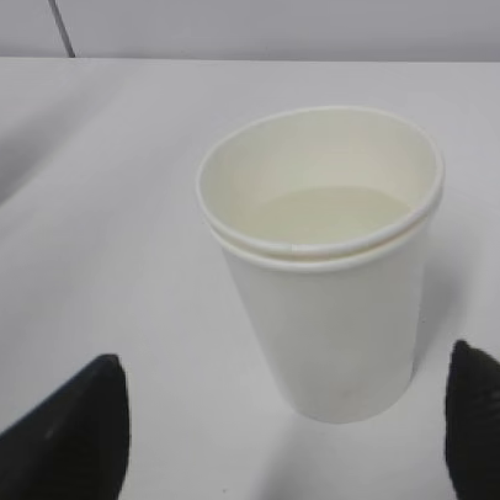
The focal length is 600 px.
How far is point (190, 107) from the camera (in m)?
0.426
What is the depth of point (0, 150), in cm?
42.3
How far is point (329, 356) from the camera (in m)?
0.191
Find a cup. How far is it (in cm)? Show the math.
Position in the image: (320, 197)
Edges: (290, 112), (408, 383)
Size in pixels = sqrt((408 - 290)^2 + (383 - 112)^2) = 296 px
Actual size ≈ 10.6 cm
Distance from the camera = focal length * actual size / size in pixels = 600 * 10.6 / 296 = 21.5 cm
